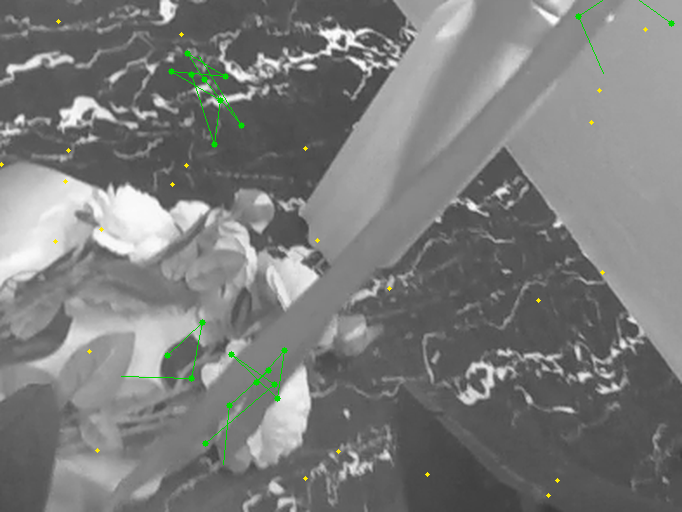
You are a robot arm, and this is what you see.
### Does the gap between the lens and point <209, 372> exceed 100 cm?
No.

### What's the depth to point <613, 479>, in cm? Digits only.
56.7

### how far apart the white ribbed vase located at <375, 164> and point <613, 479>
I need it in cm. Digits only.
29.4

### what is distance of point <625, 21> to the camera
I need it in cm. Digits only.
60.1

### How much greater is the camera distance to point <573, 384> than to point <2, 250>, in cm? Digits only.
17.3

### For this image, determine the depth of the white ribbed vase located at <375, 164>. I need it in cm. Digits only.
48.1

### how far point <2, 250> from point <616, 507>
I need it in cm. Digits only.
41.2

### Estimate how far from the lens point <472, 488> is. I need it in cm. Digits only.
10.6

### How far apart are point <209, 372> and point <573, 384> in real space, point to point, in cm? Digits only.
30.6

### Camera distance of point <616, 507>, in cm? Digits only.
8.3

